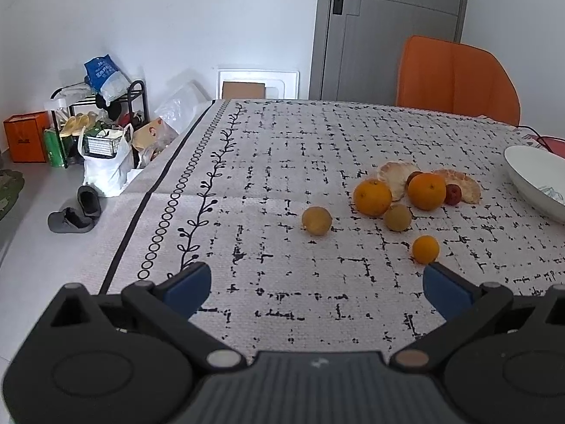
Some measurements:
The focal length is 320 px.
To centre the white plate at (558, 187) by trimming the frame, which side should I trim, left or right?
left
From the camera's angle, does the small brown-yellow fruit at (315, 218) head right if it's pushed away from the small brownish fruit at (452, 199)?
no
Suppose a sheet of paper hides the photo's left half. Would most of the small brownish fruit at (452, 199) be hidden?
no
